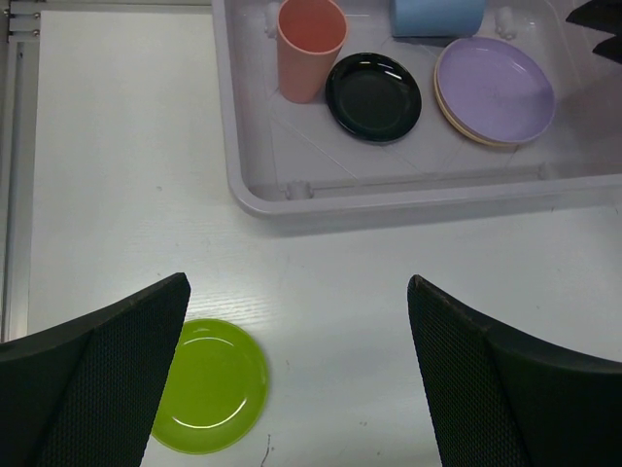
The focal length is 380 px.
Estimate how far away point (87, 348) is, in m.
0.083
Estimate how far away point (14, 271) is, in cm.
46.4
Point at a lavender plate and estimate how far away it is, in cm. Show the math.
Location: (496, 89)
Edge pixels: (439, 62), (552, 119)
Size in pixels = √((552 - 439)² + (119 - 62)²) = 127 px
Physical size ≈ 20.3 cm
Distance from the camera = focal length × physical size / size in pixels = 380 × 20.3 / 127 = 60.7 cm
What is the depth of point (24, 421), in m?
0.065
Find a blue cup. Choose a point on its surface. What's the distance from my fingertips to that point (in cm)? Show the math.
Where the fingertips would meet: pixel (295, 279), depth ≈ 14.9 cm
Blue cup: pixel (415, 18), depth ≈ 58.3 cm
Forward = object depth - fingertip depth = 58.3 - 14.9 = 43.4 cm
Right of the fingertips ≈ 16.7 cm
Down from the fingertips ≈ -35.2 cm
Total distance = √(forward² + right² + down²) = √(43.4² + 16.7² + (-35.2)²) = 58.3 cm
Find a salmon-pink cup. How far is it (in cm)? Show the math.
Location: (312, 26)
Edge pixels: (277, 51), (339, 51)
Size in pixels = 339 - 277 = 62 px
Physical size ≈ 7.8 cm
Distance from the camera = focal length × physical size / size in pixels = 380 × 7.8 / 62 = 47.8 cm
